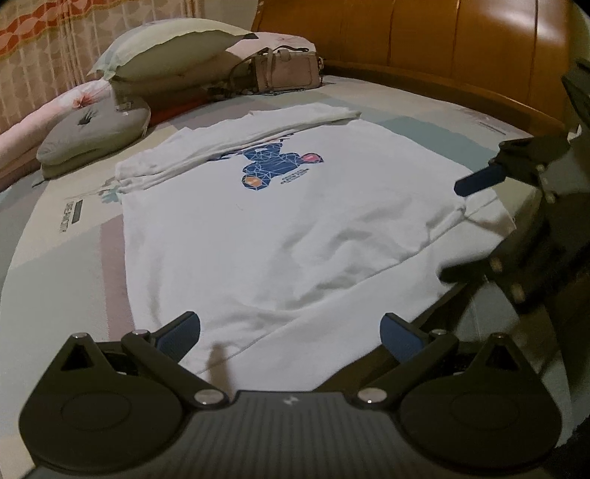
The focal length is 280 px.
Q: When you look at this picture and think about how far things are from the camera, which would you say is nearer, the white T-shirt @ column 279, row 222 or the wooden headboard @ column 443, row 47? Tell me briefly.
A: The white T-shirt, it seems.
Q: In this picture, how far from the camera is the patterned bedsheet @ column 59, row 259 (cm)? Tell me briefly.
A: Close to 23.7 cm.
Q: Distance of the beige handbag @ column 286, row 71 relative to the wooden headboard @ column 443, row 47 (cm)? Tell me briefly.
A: I get 50.5 cm.
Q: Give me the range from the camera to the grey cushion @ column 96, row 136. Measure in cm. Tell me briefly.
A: Roughly 46.1 cm from the viewpoint.
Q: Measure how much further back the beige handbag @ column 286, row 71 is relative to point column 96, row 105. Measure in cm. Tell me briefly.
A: The beige handbag @ column 286, row 71 is farther by 18.3 cm.
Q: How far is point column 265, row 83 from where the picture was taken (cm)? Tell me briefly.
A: I'd estimate 75.6 cm.
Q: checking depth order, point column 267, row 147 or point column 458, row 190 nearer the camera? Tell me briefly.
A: Point column 458, row 190 is the nearer one.
